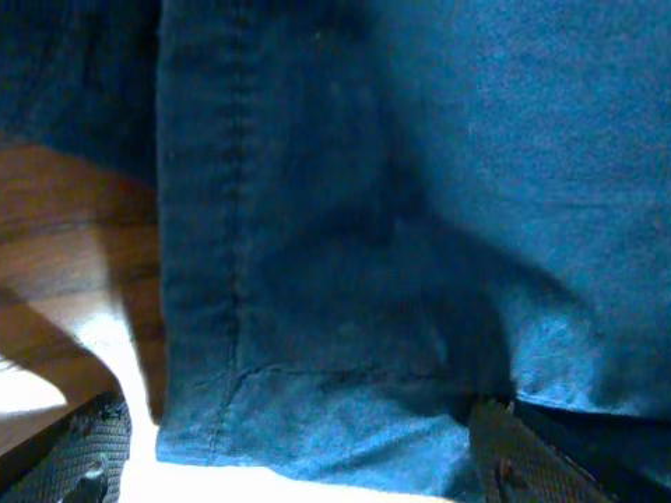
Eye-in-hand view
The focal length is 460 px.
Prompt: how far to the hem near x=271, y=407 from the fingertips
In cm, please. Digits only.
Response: 0.7

